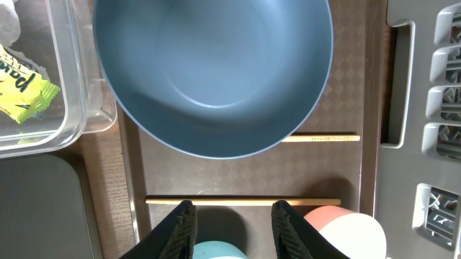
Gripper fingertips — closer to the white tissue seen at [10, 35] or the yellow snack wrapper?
The yellow snack wrapper is closer.
